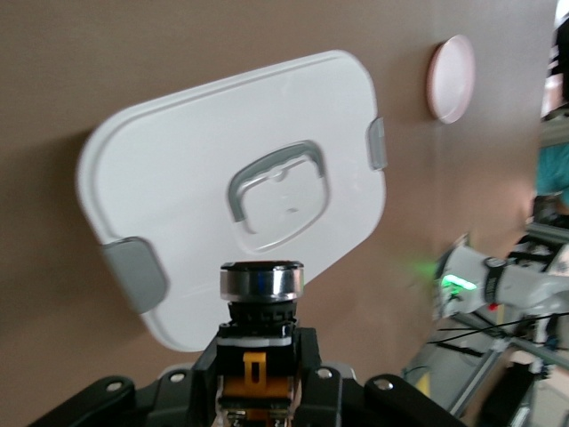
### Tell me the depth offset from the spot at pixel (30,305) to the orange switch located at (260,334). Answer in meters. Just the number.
-0.235

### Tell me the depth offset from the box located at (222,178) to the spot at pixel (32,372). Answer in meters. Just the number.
0.069

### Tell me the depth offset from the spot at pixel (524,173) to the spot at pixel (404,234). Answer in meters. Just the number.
-0.483

